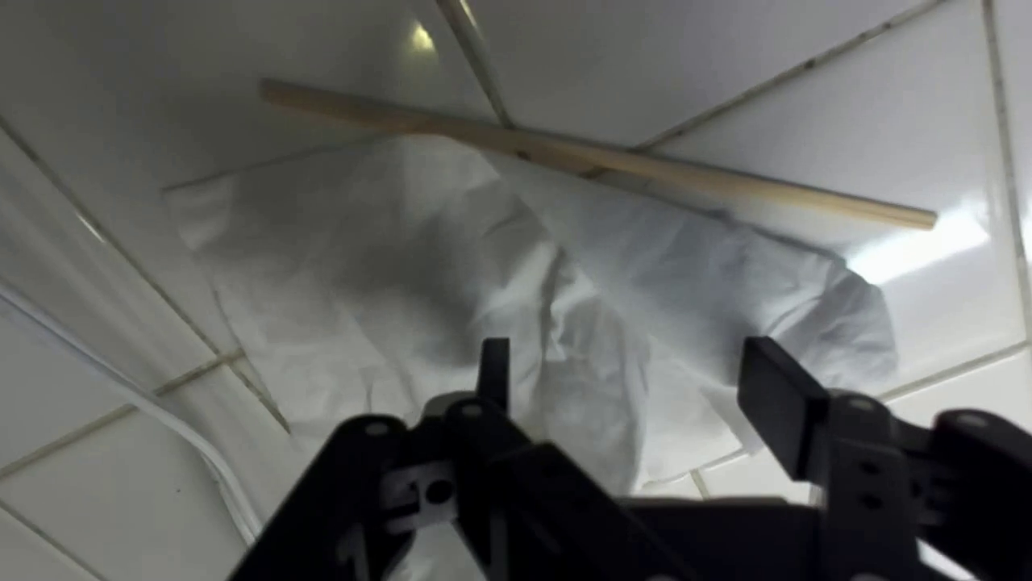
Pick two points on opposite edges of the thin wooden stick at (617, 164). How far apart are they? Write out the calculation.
Physical span ≈ 18.2 cm
Endpoints: (260, 93), (933, 227)
Span in pixels = √((933 − 260)² + (227 − 93)²) = 686 px
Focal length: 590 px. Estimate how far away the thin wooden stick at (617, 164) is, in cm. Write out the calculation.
Depth = focal length × physical span ÷ span in pixels = 590 × 18.2 ÷ 686 = 15.7 cm
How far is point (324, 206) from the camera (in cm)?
16.2
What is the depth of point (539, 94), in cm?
14.7
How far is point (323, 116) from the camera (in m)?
0.150
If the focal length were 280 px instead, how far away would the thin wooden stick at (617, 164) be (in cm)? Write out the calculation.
Depth = focal length × physical span ÷ span in pixels = 280 × 18.2 ÷ 686 = 7.4 cm
